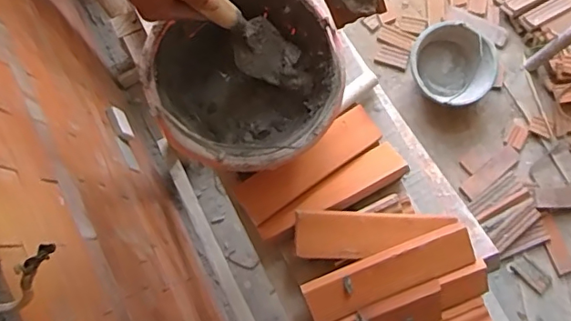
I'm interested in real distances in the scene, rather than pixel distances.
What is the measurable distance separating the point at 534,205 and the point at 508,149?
0.727ft

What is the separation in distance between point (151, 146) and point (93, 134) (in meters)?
0.52

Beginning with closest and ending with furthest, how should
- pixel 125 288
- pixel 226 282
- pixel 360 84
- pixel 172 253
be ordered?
pixel 360 84 → pixel 125 288 → pixel 226 282 → pixel 172 253

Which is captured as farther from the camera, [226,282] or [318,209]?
[226,282]

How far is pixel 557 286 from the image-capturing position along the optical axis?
1.67 meters

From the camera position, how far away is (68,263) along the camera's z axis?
80.7 centimetres

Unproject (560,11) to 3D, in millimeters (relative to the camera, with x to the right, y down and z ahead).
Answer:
(968, -525, 1759)

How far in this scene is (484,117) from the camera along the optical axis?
1.80 meters

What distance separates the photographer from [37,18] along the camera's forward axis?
50.29 inches

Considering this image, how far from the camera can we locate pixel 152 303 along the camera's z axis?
1.09 meters

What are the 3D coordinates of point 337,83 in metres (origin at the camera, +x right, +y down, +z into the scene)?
(0.064, -0.096, 0.635)

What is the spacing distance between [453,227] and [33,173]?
638mm

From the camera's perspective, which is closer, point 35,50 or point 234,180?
point 234,180

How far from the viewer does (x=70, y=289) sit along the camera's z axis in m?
0.78

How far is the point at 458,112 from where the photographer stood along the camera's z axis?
5.971 ft

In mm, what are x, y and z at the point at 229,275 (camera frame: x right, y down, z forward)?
(-138, 282, 1325)

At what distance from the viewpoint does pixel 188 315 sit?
1.29 m

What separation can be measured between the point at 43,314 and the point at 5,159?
0.24 metres

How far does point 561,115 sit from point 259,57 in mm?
1457

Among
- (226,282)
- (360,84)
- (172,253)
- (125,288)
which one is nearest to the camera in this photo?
(360,84)

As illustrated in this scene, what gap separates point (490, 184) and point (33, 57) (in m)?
1.40

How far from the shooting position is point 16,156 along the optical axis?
2.664ft

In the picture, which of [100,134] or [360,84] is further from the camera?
[100,134]
